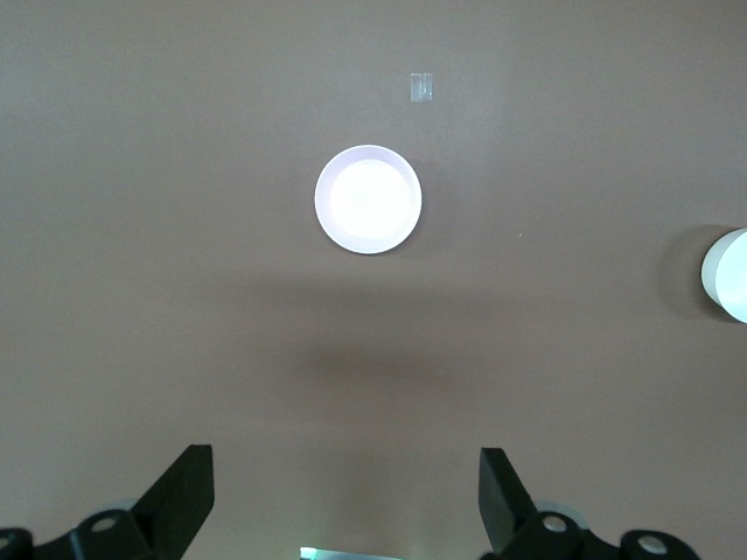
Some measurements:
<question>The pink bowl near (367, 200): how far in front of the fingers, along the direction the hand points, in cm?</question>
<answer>38.9 centimetres</answer>
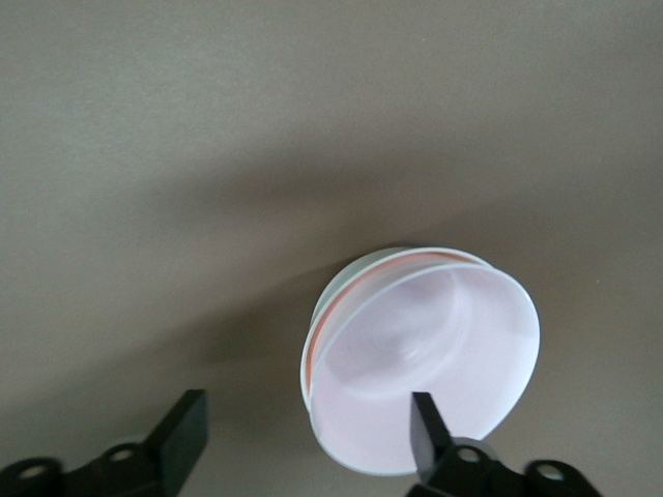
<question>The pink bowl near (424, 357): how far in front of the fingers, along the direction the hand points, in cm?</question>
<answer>8.9 centimetres</answer>
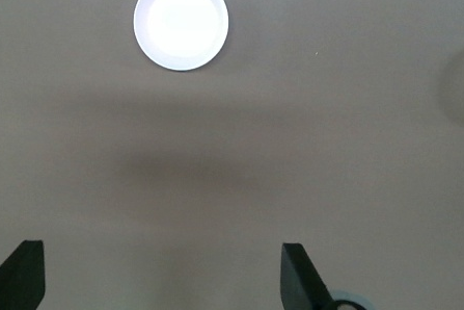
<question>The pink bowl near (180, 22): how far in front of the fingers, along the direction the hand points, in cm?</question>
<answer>38.9 centimetres</answer>
